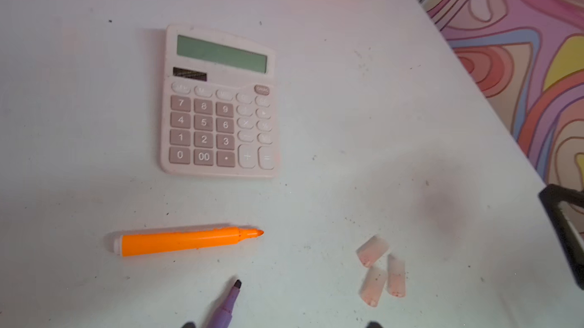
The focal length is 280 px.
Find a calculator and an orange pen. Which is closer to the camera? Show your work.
Calculator: at (217, 116), depth ≈ 28.8 cm
Orange pen: at (164, 242), depth ≈ 23.0 cm
Comparison: 23.0 < 28.8
Answer: orange pen
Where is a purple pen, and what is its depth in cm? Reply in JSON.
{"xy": [217, 326], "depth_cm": 22.2}
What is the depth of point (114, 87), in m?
0.28
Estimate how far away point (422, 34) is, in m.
0.60
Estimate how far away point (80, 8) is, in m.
0.30
